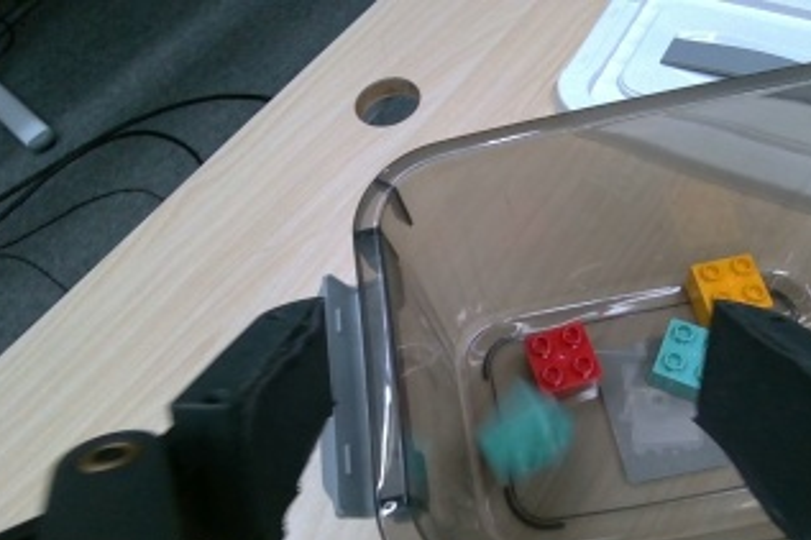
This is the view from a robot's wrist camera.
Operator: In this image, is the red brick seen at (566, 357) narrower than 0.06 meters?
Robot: Yep
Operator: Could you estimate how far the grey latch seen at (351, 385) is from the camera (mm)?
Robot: Around 200 millimeters
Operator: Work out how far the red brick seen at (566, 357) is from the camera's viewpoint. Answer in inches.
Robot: Around 11 inches
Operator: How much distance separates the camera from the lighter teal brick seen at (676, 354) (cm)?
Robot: Around 27 centimeters
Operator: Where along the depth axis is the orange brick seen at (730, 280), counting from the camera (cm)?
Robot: Around 29 centimeters
